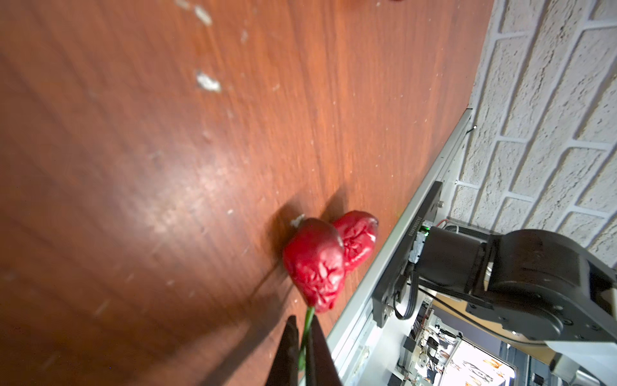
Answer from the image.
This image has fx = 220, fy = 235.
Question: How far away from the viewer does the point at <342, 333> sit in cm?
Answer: around 17.1 centimeters

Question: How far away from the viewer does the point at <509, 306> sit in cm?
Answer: around 18.7 centimeters

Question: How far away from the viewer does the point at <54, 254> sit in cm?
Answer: around 3.8 centimeters

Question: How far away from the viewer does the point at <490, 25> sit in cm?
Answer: around 35.8 centimeters

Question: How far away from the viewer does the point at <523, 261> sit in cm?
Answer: around 18.7 centimeters

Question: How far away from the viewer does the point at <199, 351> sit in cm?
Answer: around 6.8 centimeters

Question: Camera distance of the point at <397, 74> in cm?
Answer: around 12.9 centimeters

